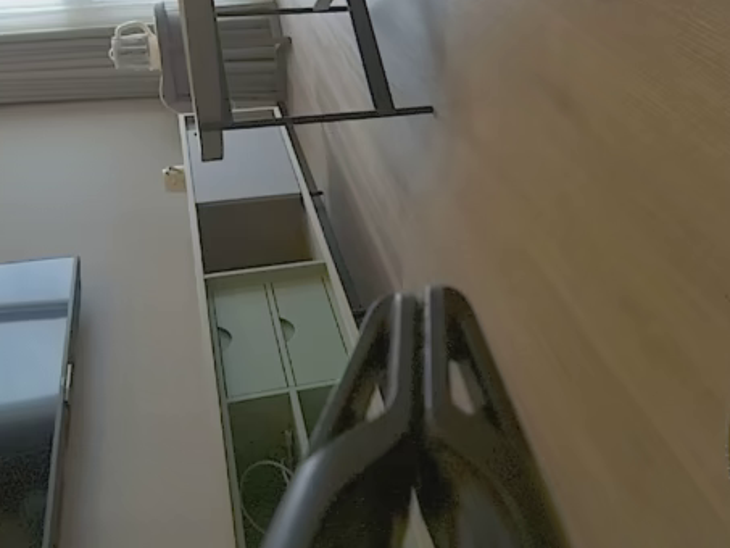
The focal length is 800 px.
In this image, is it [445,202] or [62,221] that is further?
[62,221]

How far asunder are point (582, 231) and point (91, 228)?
81.01 inches

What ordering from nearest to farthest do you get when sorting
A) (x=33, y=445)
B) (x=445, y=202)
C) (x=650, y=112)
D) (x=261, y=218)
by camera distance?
(x=650, y=112)
(x=445, y=202)
(x=33, y=445)
(x=261, y=218)

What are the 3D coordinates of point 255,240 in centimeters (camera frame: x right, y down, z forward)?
(-32.5, -10.1, 242.8)

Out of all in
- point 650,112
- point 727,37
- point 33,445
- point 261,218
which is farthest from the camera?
point 261,218

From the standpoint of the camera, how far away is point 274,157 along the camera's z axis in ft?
8.35

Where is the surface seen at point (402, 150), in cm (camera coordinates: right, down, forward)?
(8.9, -28.9, 185.5)

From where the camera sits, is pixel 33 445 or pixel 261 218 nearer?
pixel 33 445

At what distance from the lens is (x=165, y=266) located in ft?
8.39

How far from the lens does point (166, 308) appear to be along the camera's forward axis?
7.902 ft

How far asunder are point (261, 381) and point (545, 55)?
40.86 inches

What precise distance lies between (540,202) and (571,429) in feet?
1.07

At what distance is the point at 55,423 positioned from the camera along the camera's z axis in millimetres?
1960

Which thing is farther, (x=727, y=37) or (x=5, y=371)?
(x=5, y=371)

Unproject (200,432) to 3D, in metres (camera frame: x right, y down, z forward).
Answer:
(-0.397, 0.383, 2.036)

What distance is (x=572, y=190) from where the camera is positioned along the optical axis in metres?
1.04

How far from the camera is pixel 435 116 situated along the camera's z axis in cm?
157.3

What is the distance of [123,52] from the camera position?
9.632 feet

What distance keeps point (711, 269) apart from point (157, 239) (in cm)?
216.0

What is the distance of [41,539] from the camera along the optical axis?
5.627 feet

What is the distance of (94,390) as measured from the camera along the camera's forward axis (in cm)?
214.6

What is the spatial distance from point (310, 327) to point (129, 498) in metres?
0.55

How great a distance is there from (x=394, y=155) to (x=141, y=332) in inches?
36.49
